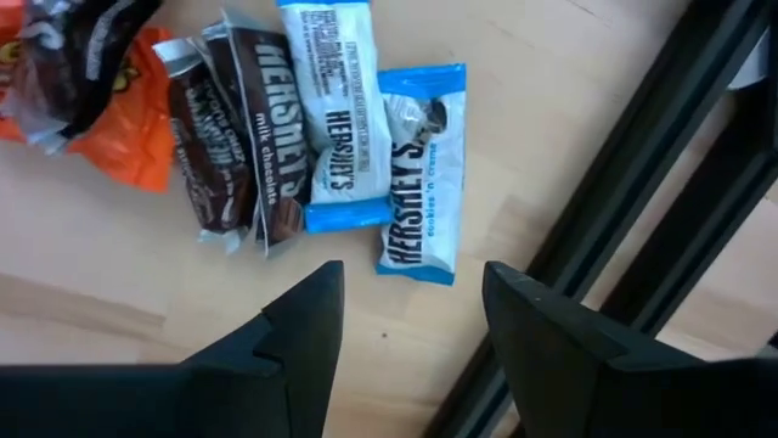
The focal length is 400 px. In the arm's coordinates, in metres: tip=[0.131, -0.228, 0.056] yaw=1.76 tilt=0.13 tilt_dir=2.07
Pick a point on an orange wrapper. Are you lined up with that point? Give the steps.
Orange wrapper: at (116, 116)
Where the gripper would land: (398, 225)
Offset right in the picture ≈ -0.092 m
Offset up in the picture ≈ 0.043 m
Picture right, in the arm's axes = (cos(yaw), sin(yaw)) = (cos(1.76), sin(1.76)) = (-0.188, 0.982)
Picture up, in the arm's axes = (-sin(yaw), cos(yaw)) = (-0.982, -0.188)
Move = offset right · picture right + offset up · picture up = -0.092 · (-0.188, 0.982) + 0.043 · (-0.982, -0.188) = (-0.025, -0.098) m
New position = tip + move = (0.131, -0.228) + (-0.025, -0.098) = (0.106, -0.326) m
Distance to move = √((-0.025)² + (-0.098)²) = 0.101 m
Lined up (within 0.02 m)? 0.101 ≥ 0.02, so no
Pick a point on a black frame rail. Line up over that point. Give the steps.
Black frame rail: at (644, 183)
Where the gripper would land: (398, 225)
Offset right in the picture ≈ 0.104 m
Offset up in the picture ≈ 0.014 m
Picture right, in the arm's axes = (cos(yaw), sin(yaw)) = (cos(1.76), sin(1.76)) = (-0.188, 0.982)
Picture up, in the arm's axes = (-sin(yaw), cos(yaw)) = (-0.982, -0.188)
Move = offset right · picture right + offset up · picture up = 0.104 · (-0.188, 0.982) + 0.014 · (-0.982, -0.188) = (-0.033, 0.099) m
New position = tip + move = (0.131, -0.228) + (-0.033, 0.099) = (0.098, -0.129) m
Distance to move = √((-0.033)² + 0.099²) = 0.104 m
Already lined up (within 0.02 m)? 0.104 ≥ 0.02, so no
